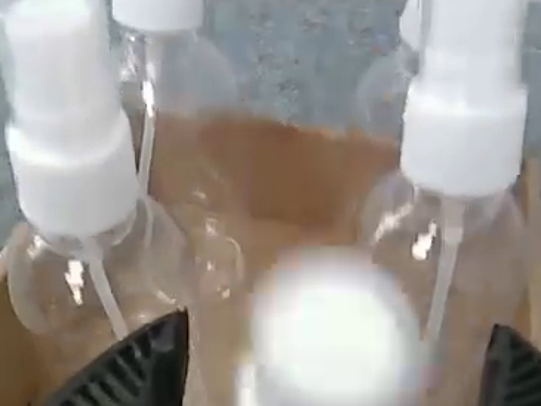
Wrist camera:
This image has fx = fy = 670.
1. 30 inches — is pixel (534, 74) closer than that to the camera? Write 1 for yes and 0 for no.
1
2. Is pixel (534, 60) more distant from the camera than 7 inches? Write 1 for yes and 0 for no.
1
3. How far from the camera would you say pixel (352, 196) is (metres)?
0.312 metres.
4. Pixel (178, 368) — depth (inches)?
Pixel (178, 368) sits about 4.5 inches away.
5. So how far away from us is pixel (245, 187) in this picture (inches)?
Around 12.3 inches.
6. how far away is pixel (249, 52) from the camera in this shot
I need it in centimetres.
The depth is 43.0 centimetres.
